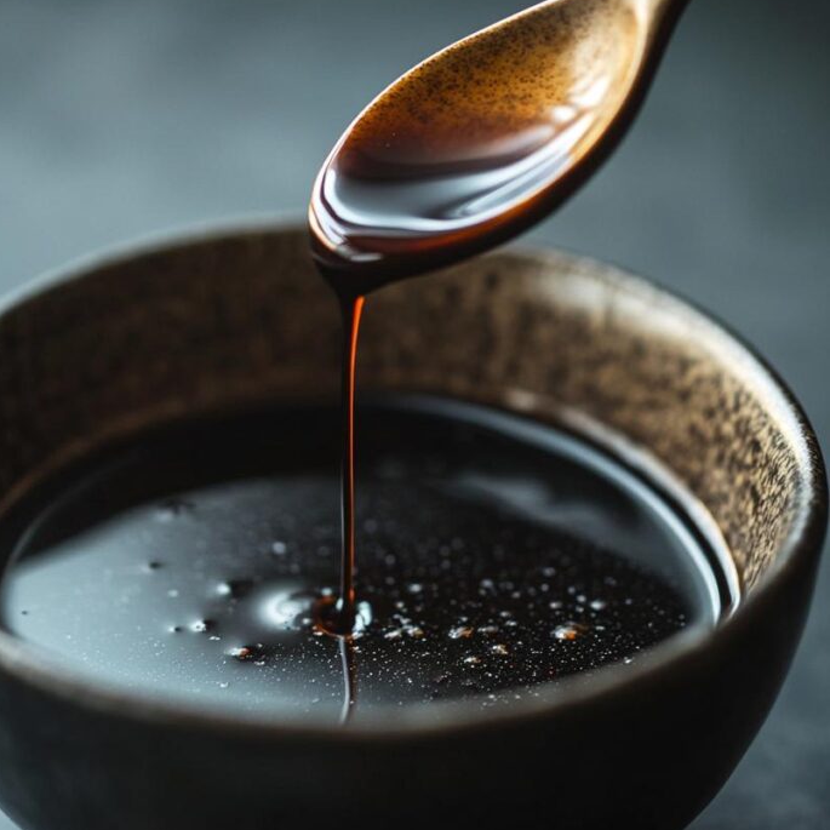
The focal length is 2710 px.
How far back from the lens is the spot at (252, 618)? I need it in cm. The range from the camera to the spot at (252, 618) is 38.7 cm.
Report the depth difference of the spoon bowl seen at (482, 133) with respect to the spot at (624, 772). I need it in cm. In this image, the spoon bowl seen at (482, 133) is behind the spot at (624, 772) by roughly 6.3 cm.
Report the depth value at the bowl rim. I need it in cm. Looking through the camera, the bowl rim is about 31.3 cm away.
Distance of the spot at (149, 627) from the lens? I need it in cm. Relative to the camera, the spot at (149, 627) sits at a depth of 38.5 cm.
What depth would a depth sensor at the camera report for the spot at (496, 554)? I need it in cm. The camera's distance to the spot at (496, 554) comes out to 40.7 cm.
